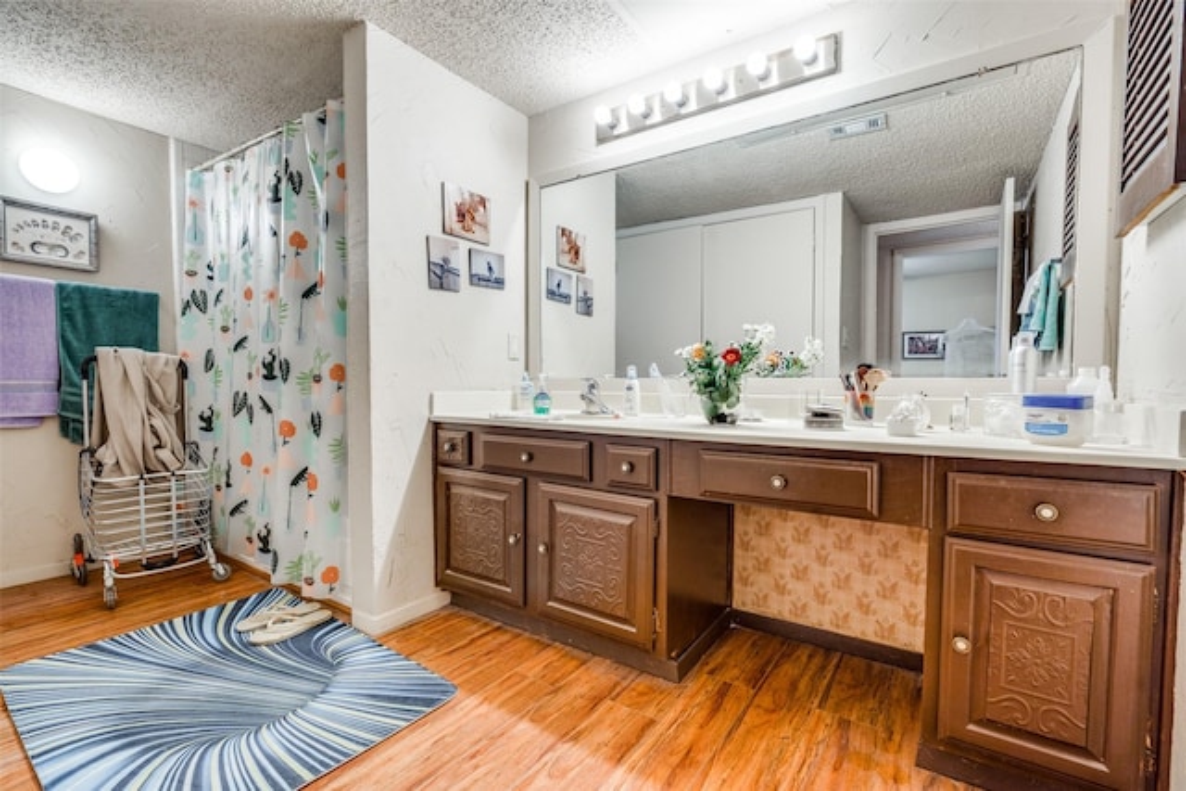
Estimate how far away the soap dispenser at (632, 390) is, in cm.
225.6
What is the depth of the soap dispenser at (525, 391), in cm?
251.8
